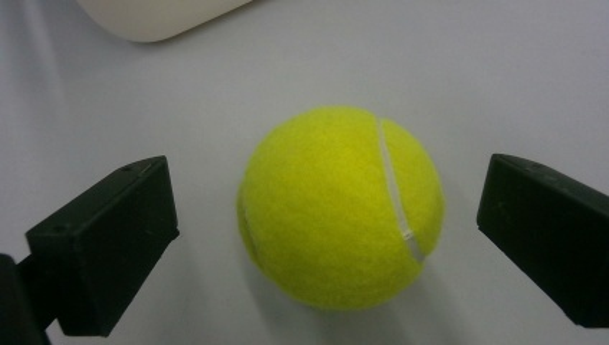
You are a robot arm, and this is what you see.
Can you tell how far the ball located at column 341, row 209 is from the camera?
7.8 centimetres.
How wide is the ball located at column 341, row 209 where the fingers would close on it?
5.9 centimetres.
